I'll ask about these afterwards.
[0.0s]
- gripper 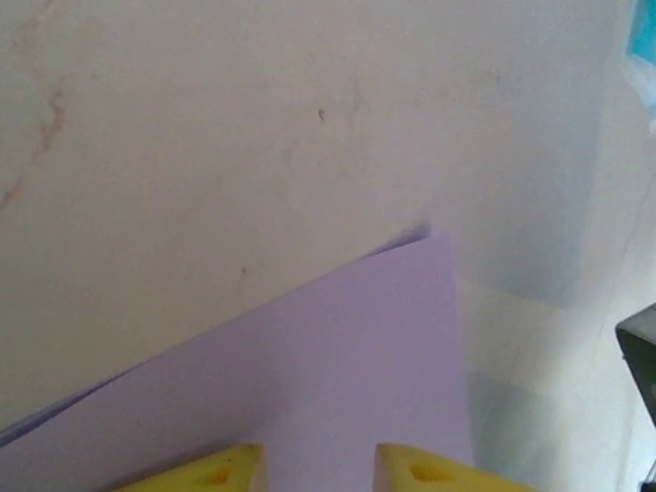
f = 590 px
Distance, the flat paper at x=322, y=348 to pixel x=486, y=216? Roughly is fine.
About 6 cm, straight-line.
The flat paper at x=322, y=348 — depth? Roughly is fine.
Roughly 11 cm from the viewpoint.
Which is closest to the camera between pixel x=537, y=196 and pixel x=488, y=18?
That's pixel x=488, y=18.
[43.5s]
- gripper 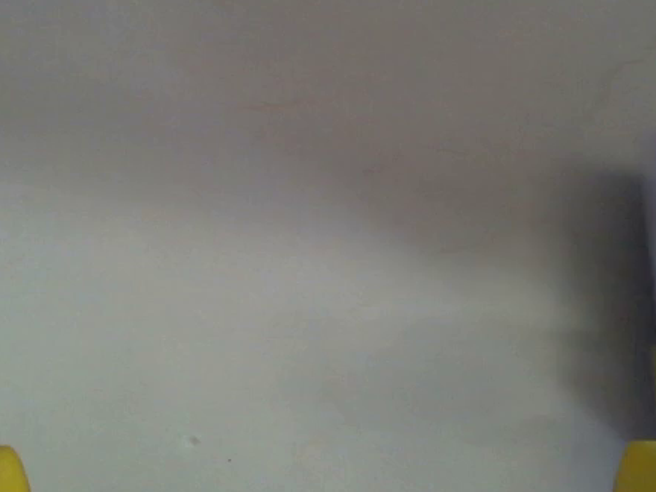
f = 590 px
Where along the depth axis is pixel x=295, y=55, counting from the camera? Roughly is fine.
I'd say 25 cm.
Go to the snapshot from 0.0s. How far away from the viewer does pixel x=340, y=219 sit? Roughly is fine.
Looks like 10 cm.
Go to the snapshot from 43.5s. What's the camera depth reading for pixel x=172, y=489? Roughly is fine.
Its depth is about 20 cm.
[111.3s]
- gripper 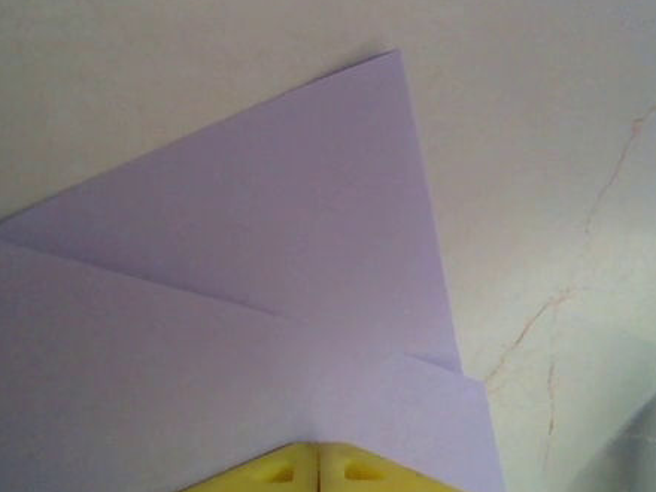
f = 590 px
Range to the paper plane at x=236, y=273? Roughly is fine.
Somewhere near 8 cm.
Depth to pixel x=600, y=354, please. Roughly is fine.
About 16 cm from the camera.
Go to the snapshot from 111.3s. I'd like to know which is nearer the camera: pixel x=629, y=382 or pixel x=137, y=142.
Pixel x=137, y=142, I think.
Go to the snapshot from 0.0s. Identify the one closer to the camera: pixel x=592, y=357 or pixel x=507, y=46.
Going with pixel x=507, y=46.
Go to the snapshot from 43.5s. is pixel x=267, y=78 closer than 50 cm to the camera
Yes
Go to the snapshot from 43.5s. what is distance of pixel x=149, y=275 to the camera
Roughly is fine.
About 21 cm.
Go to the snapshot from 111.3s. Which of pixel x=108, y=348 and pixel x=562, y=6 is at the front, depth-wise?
That's pixel x=108, y=348.
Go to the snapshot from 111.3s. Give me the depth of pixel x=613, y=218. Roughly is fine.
About 15 cm from the camera.
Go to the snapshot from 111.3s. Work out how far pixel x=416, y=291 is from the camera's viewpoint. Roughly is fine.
That's 10 cm.
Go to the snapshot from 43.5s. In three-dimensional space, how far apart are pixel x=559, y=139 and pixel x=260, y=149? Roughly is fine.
15 cm or so.
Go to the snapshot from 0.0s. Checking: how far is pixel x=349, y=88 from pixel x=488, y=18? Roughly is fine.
About 5 cm, straight-line.
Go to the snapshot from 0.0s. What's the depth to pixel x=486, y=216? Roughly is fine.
Around 15 cm.
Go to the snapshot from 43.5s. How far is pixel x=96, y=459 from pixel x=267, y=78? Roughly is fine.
About 16 cm apart.
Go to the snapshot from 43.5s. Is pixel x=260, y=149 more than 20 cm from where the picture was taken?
Yes
